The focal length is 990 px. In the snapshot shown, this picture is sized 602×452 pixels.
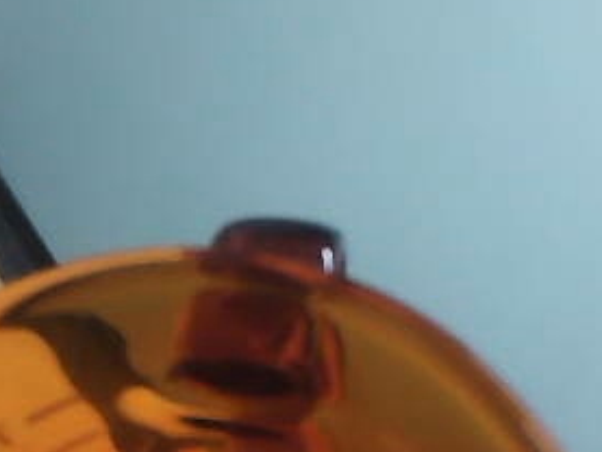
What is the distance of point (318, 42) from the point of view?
1.80 metres

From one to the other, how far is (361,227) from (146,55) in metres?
0.62

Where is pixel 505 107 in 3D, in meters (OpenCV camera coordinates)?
(0.334, -0.194, 1.602)

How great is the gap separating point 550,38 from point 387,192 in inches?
14.85

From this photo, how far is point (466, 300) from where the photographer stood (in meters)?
1.63

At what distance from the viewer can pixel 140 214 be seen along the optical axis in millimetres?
1997

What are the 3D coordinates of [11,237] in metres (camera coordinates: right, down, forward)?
(-0.615, 0.024, 2.120)

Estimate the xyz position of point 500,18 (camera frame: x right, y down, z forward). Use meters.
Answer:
(0.331, -0.344, 1.613)

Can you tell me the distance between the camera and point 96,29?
209.1 centimetres

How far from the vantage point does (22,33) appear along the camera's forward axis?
220.6cm

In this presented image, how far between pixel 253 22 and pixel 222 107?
17.4 cm

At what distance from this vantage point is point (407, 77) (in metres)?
1.70

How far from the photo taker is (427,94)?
5.506 feet

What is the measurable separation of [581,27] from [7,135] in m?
1.29

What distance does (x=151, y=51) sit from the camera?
2.01 m

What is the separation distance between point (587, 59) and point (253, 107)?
637mm

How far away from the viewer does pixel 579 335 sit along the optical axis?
152.9 centimetres

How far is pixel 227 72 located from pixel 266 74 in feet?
0.31
